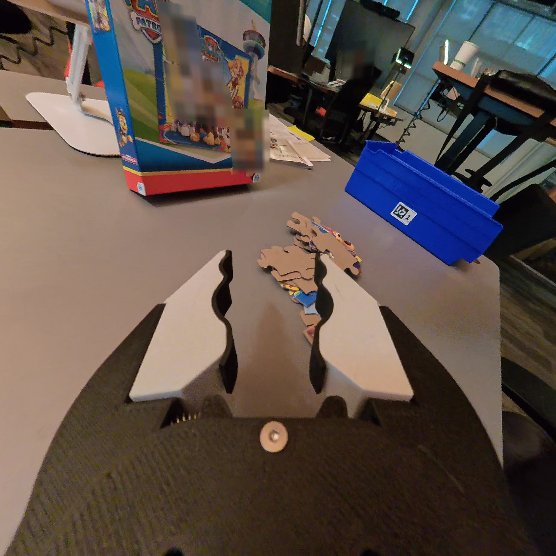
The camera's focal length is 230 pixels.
| lens-to-spot at pixel (330,286) distance | 10 centimetres |
| the spot at pixel (469,339) range from camera | 31 centimetres |
| measured depth of the spot at pixel (182,168) | 27 centimetres |
| line length the spot at pixel (330,286) to the spot at pixel (182,168) | 25 centimetres |
| foreground pick, the spot at pixel (499,243) vs the spot at pixel (45,137) | the spot at pixel (45,137) |
| front-most of the spot at pixel (78,78), the spot at pixel (538,316) | the spot at pixel (78,78) |
| the spot at pixel (45,137)–the spot at pixel (78,78) distance | 8 centimetres |
